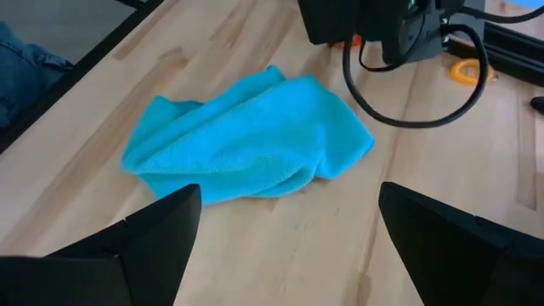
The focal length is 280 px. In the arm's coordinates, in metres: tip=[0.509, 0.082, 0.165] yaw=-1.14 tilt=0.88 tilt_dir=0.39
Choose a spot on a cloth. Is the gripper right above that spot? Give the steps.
Cloth: pixel (276, 134)
Going straight down, the gripper lands at: (273, 262)
Offset right in the image ≈ 0.001 m
Offset up in the image ≈ 0.107 m
Image right, in the arm's axes = (cos(yaw), sin(yaw)) = (cos(-1.14), sin(-1.14)) = (0.418, -0.909)
Image up, in the arm's axes = (-sin(yaw), cos(yaw)) = (0.909, 0.418)
Move = offset right × image right + offset up × image up = 0.001 × (0.418, -0.909) + 0.107 × (0.909, 0.418) = (0.098, 0.044) m
New position = tip + move = (0.509, 0.082) + (0.098, 0.044) = (0.607, 0.126) m
Length of the move = √(0.098² + 0.044²) = 0.107 m
Lined up (within 0.02 m)? 0.107 ≥ 0.02, so no
